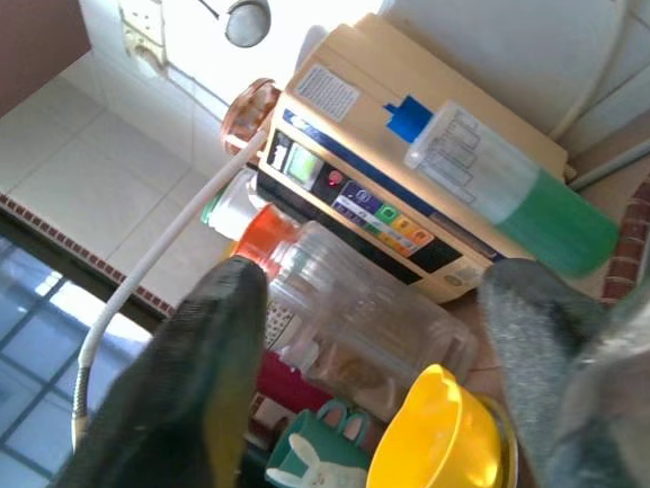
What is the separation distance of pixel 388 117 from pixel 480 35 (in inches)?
5.67

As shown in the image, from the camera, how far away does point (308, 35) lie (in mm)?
565

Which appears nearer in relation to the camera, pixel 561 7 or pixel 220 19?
pixel 561 7

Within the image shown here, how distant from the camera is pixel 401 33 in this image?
449 mm

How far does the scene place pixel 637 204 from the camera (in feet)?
1.14

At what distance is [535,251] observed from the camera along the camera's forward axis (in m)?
0.36

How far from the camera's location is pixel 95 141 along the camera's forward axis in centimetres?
98.7

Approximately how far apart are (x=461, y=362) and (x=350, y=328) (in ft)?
0.36

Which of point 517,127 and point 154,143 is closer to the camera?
point 517,127

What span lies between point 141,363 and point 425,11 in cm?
47.9

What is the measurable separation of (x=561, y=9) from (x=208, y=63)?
0.51 metres

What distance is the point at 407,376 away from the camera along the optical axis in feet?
1.48

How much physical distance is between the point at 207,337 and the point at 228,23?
0.59 meters

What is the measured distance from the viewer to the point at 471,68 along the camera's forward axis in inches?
18.65

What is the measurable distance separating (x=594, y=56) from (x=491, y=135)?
0.16 metres

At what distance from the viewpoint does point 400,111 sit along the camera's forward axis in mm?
349

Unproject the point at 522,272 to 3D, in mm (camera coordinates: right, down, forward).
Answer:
(38, 5, 87)

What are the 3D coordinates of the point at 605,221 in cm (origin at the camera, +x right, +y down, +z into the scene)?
(21.6, -1.7, 34.2)

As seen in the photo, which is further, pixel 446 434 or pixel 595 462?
pixel 446 434

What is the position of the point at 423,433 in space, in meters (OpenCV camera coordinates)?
(0.077, 0.149, 0.354)

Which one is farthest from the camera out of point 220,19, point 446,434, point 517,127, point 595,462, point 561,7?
point 220,19

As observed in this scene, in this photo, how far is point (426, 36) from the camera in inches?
18.75

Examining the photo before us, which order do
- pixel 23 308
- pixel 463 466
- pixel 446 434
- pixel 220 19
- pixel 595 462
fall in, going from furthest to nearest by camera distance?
pixel 23 308, pixel 220 19, pixel 446 434, pixel 463 466, pixel 595 462
